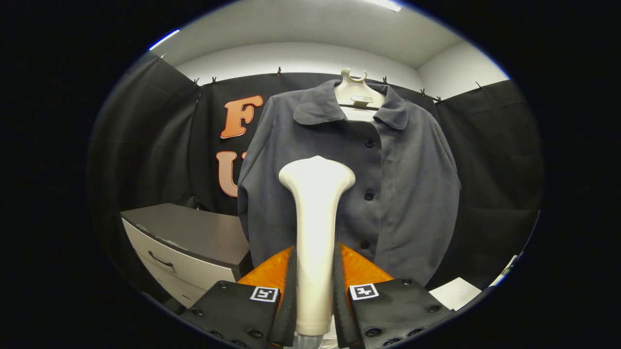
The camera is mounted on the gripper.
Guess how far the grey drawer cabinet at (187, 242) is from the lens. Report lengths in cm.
25.8 centimeters.
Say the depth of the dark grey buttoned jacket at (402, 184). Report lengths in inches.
10.2 inches.
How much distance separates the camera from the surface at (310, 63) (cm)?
103.9 centimeters.
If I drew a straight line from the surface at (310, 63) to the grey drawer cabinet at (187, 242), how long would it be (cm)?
159.6 centimeters.
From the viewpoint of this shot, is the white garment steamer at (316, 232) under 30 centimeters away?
Yes.
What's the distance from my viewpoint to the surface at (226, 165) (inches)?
37.3 inches.
